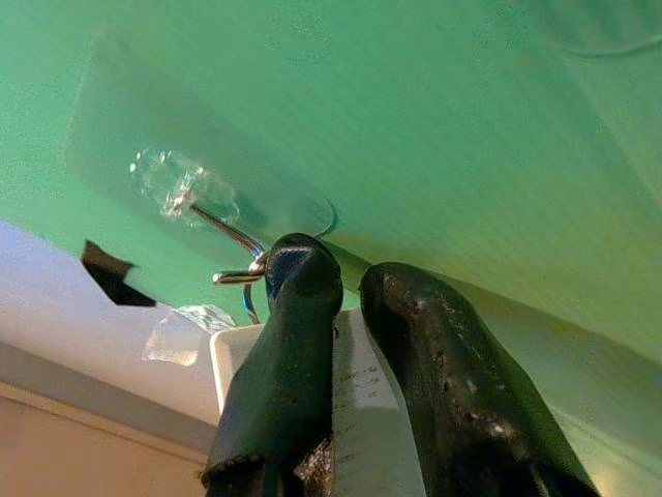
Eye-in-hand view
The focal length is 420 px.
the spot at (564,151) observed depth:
6 cm
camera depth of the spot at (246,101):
8 cm
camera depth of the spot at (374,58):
7 cm
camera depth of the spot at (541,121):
6 cm
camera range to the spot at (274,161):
9 cm
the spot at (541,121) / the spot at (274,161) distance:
5 cm
